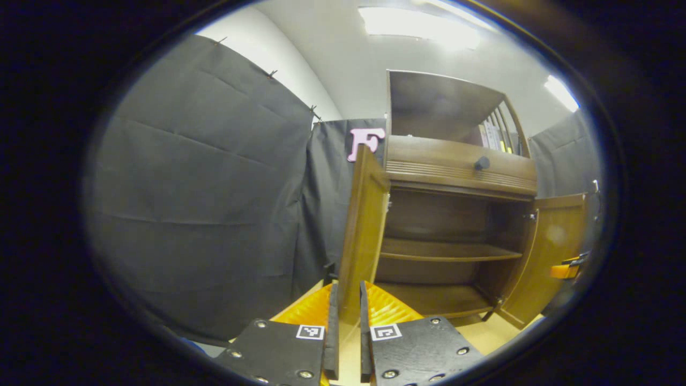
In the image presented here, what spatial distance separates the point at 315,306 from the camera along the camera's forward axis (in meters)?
0.088

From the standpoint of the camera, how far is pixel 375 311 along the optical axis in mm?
79

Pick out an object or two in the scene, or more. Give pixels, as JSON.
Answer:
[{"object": "wooden shoe cabinet", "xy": [461, 166]}]

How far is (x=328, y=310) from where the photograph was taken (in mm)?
84
